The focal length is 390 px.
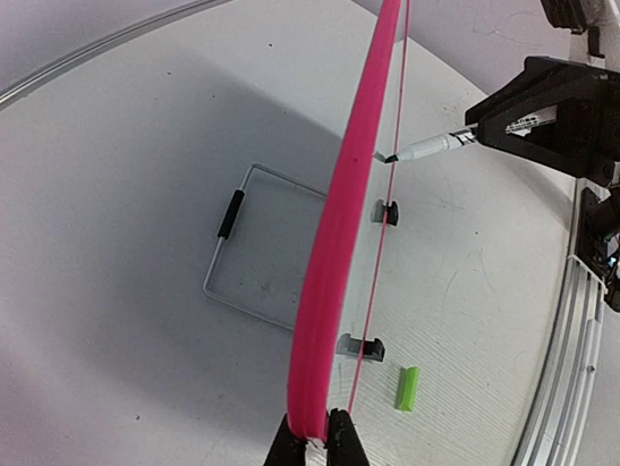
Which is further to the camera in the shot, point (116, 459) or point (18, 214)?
point (18, 214)

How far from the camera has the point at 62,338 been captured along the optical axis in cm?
27.0

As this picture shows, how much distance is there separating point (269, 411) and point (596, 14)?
0.367 meters

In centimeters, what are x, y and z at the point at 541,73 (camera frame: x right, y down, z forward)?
(13.9, -9.6, 19.0)

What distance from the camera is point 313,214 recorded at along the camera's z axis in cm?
40.7

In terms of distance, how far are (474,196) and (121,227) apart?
0.442 metres

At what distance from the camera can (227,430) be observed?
278mm

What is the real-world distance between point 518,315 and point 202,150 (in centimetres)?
42.4

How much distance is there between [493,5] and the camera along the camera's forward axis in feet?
1.883

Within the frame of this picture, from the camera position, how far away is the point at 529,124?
0.193 meters

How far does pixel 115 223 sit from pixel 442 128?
0.474 meters

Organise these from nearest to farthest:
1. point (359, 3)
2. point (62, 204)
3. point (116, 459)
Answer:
point (116, 459) → point (62, 204) → point (359, 3)

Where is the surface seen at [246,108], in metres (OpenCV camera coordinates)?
(-0.079, -0.155, 0.459)

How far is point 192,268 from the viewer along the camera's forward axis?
338 millimetres

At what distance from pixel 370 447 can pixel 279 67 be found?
48.8 cm

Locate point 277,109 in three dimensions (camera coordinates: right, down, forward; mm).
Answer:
(-42, -156, 471)

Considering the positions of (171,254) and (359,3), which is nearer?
(171,254)

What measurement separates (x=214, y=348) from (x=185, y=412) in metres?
0.060

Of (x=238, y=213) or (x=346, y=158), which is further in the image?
(x=238, y=213)

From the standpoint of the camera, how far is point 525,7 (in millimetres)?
542

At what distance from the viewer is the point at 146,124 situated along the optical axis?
40.2 centimetres

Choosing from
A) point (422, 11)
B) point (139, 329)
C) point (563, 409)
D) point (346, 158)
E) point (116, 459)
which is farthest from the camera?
point (422, 11)

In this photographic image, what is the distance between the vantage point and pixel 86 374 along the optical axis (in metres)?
0.263
